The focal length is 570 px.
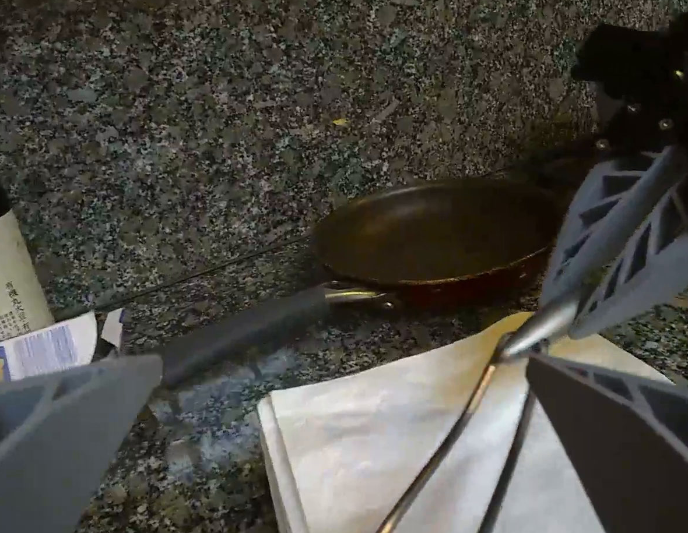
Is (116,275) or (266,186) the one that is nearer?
(116,275)

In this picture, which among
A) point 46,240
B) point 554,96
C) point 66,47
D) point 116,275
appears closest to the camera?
point 66,47

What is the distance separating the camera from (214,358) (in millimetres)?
299

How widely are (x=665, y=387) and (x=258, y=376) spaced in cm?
31.4

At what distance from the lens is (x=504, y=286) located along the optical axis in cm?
39.2

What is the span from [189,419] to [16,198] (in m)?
0.248

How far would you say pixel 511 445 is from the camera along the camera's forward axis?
8.89 inches

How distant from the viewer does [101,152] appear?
46.3 centimetres

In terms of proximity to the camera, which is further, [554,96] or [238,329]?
[554,96]

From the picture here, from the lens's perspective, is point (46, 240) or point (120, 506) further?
point (46, 240)

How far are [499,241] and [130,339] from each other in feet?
1.018

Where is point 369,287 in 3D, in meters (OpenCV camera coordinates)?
(0.018, 0.015, 0.384)

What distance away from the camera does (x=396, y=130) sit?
590mm

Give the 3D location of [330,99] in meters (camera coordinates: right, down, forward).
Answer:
(-0.012, -0.162, 0.546)

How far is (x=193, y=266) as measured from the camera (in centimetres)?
53.3

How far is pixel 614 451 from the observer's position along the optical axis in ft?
0.285

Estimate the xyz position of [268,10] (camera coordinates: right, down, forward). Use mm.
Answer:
(-68, -230, 489)

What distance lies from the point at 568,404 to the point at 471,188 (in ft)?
1.467

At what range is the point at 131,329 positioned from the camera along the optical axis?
1.524 feet

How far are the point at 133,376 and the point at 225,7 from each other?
446 millimetres

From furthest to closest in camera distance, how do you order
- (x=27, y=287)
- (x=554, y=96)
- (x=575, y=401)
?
(x=554, y=96), (x=27, y=287), (x=575, y=401)

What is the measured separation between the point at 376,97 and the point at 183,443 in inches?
15.20

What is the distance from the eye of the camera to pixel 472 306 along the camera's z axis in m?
0.408
